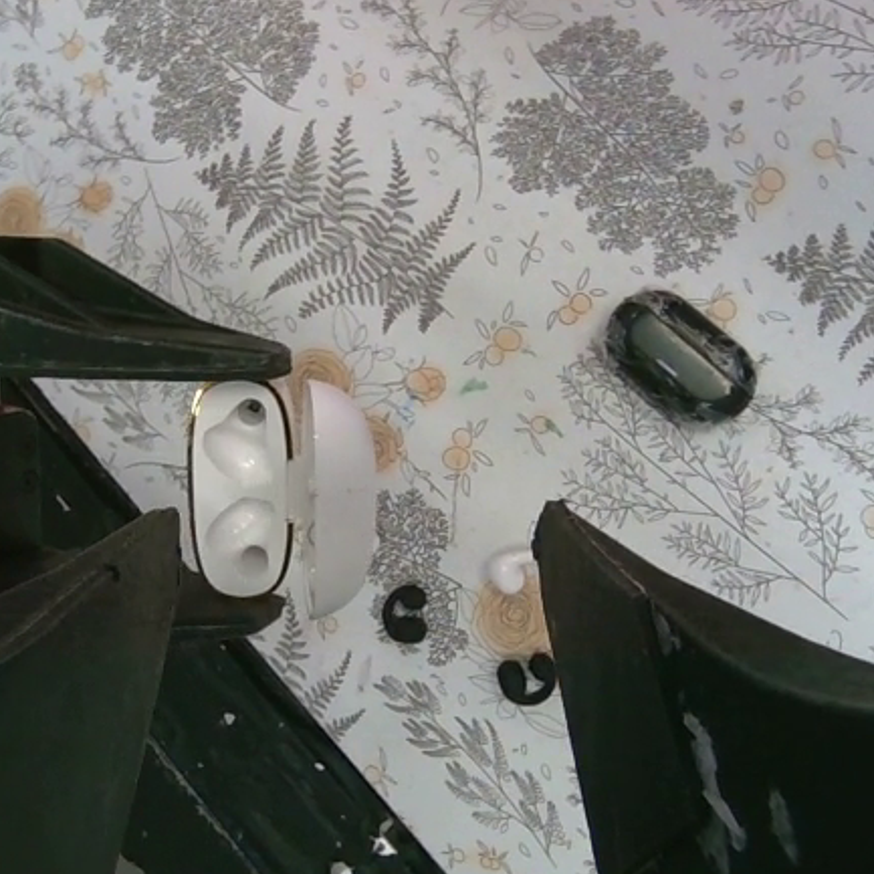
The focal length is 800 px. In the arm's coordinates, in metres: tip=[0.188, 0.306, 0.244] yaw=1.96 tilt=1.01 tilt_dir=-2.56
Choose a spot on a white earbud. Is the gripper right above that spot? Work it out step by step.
White earbud: pixel (507, 568)
Spot straight below the gripper: (515, 517)
Offset right in the picture ~ -0.003 m
Offset up in the picture ~ -0.023 m
Picture right, in the arm's axes = (cos(yaw), sin(yaw)) = (cos(1.96), sin(1.96)) = (-0.379, 0.925)
Picture up, in the arm's axes = (-sin(yaw), cos(yaw)) = (-0.925, -0.379)
Move = offset right * picture right + offset up * picture up = -0.003 * (-0.379, 0.925) + (-0.023) * (-0.925, -0.379) = (0.022, 0.006) m
New position = tip + move = (0.188, 0.306) + (0.022, 0.006) = (0.210, 0.312) m
Length of the move = sqrt(0.022**2 + 0.006**2) = 0.023 m
Lined up (within 0.02 m)? 0.023 >= 0.02, so no
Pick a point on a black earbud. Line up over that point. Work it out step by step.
Black earbud: pixel (402, 606)
Spot straight below the gripper: (515, 517)
Offset right in the picture ~ -0.054 m
Offset up in the picture ~ -0.042 m
Picture right, in the arm's axes = (cos(yaw), sin(yaw)) = (cos(1.96), sin(1.96)) = (-0.379, 0.925)
Picture up, in the arm's axes = (-sin(yaw), cos(yaw)) = (-0.925, -0.379)
Move = offset right * picture right + offset up * picture up = -0.054 * (-0.379, 0.925) + (-0.042) * (-0.925, -0.379) = (0.059, -0.034) m
New position = tip + move = (0.188, 0.306) + (0.059, -0.034) = (0.247, 0.272) m
Length of the move = sqrt(0.059**2 + (-0.034)**2) = 0.068 m
Lined up before the move (within 0.02 m)? 0.068 >= 0.02, so no
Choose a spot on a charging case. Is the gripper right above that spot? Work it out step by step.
Charging case: pixel (281, 511)
Spot straight below the gripper: (515, 517)
Offset right in the picture ~ -0.026 m
Offset up in the picture ~ 0.003 m
Picture right, in the arm's axes = (cos(yaw), sin(yaw)) = (cos(1.96), sin(1.96)) = (-0.379, 0.925)
Picture up, in the arm's axes = (-sin(yaw), cos(yaw)) = (-0.925, -0.379)
Move = offset right * picture right + offset up * picture up = -0.026 * (-0.379, 0.925) + 0.003 * (-0.925, -0.379) = (0.007, -0.025) m
New position = tip + move = (0.188, 0.306) + (0.007, -0.025) = (0.195, 0.281) m
Length of the move = sqrt(0.007**2 + (-0.025)**2) = 0.026 m
Lined up (within 0.02 m)? 0.026 >= 0.02, so no
